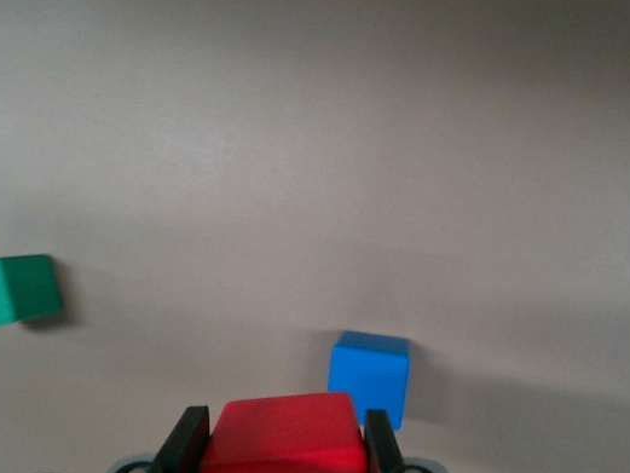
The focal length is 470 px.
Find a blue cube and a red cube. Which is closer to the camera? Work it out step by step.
Blue cube: pixel (370, 378), depth ≈ 29.4 cm
Red cube: pixel (281, 467), depth ≈ 14.0 cm
Comparison: 14.0 < 29.4
Answer: red cube
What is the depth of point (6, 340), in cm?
40.2
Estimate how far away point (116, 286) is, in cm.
37.7
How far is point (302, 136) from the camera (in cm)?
33.9
